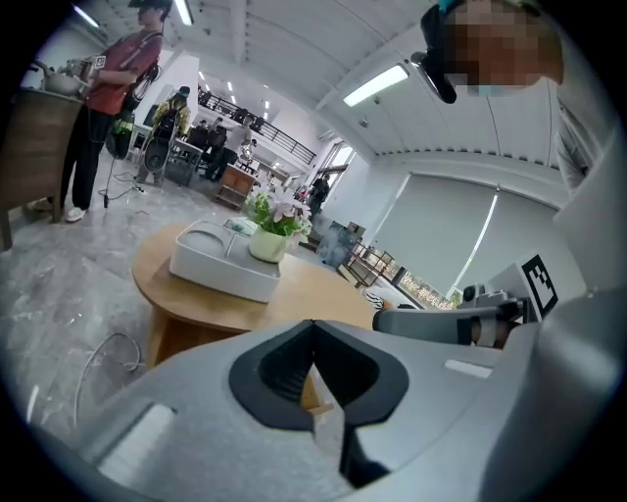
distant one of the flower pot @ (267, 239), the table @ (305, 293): table
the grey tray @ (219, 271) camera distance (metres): 0.288
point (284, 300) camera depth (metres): 0.425
